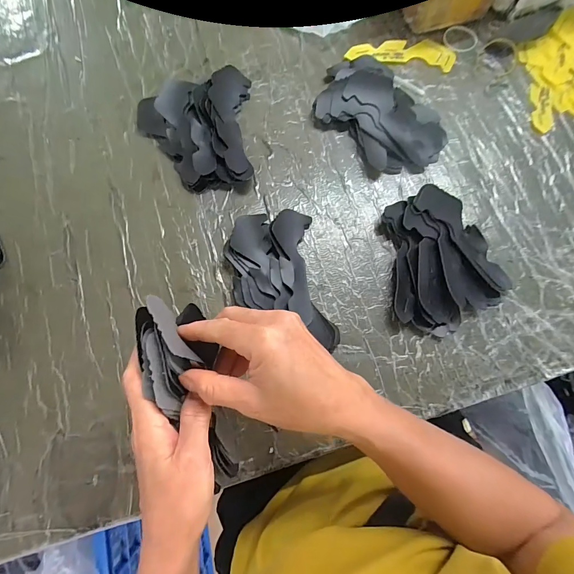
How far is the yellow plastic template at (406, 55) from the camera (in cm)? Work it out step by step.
Opposite edges: (350, 48), (455, 62)
Real size ~ 14.8 cm
Apparent size = sqrt((455 - 350)**2 + (62 - 48)**2) = 106 px
Focal length ~ 340 px
Depth = focal length * real size / apparent size = 340 * 14.8 / 106 = 47.5 cm
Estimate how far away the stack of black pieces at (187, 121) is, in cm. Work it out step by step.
Opposite edges: (226, 65), (226, 189)
Real size ~ 15.9 cm
Apparent size = 189 - 65 = 124 px
Depth = focal length * real size / apparent size = 340 * 15.9 / 124 = 43.6 cm
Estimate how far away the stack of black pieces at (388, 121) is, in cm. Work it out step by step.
Opposite edges: (326, 71), (437, 160)
Real size ~ 18.2 cm
Apparent size = sqrt((437 - 326)**2 + (160 - 71)**2) = 142 px
Depth = focal length * real size / apparent size = 340 * 18.2 / 142 = 43.6 cm
